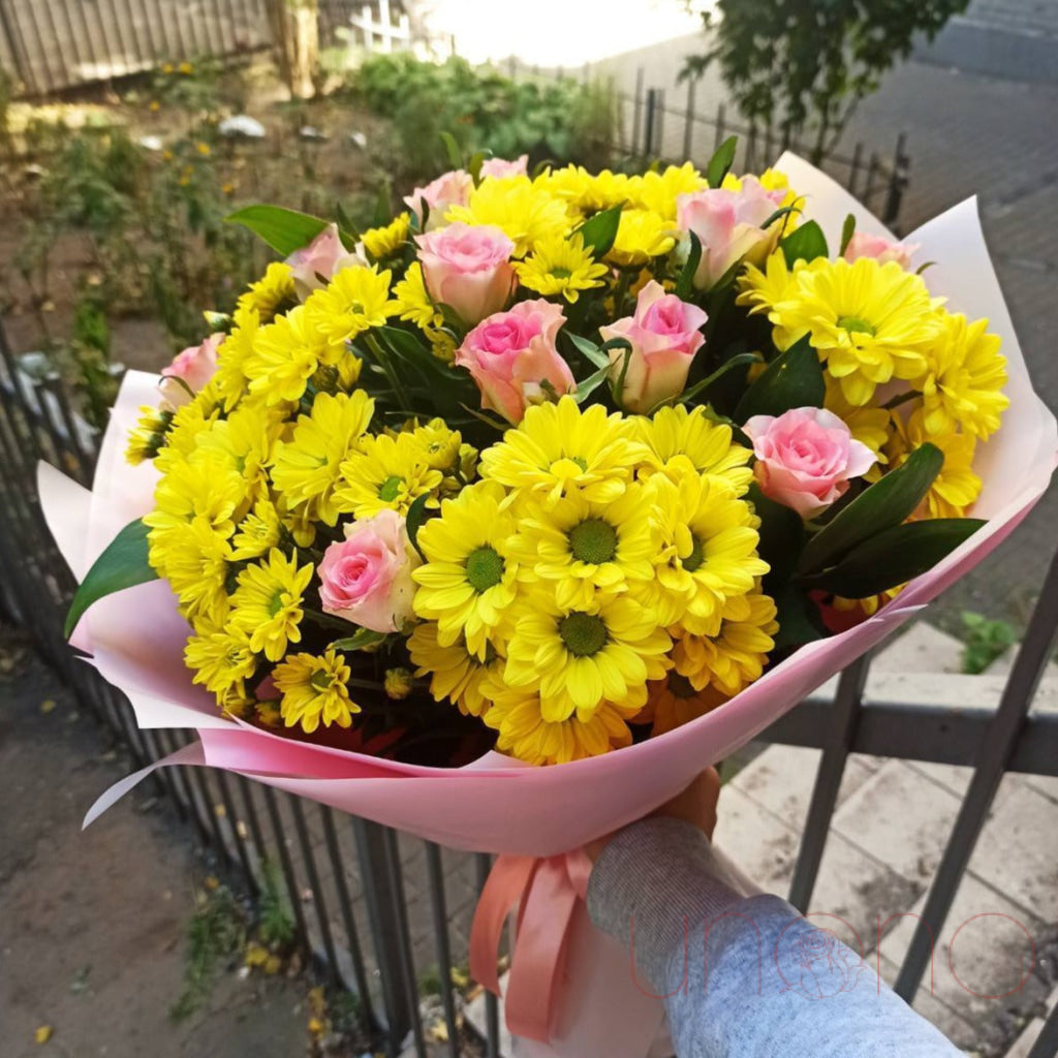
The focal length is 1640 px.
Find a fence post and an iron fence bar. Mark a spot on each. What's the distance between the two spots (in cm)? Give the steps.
Fence post: at (386, 927), depth ≈ 245.9 cm
Iron fence bar: at (830, 781), depth ≈ 189.6 cm
Gap in the image plane ≈ 63.9 cm
Depth gap = 245.9 - 189.6 = 56.3 cm
Total distance = √(gap in the image plane² + depth gap²) = √(63.9² + 56.3²) = 85.2 cm
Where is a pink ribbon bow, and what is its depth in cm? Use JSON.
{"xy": [533, 933], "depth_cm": 173.9}
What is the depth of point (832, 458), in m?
1.497
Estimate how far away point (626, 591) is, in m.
1.454
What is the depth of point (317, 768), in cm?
153.9
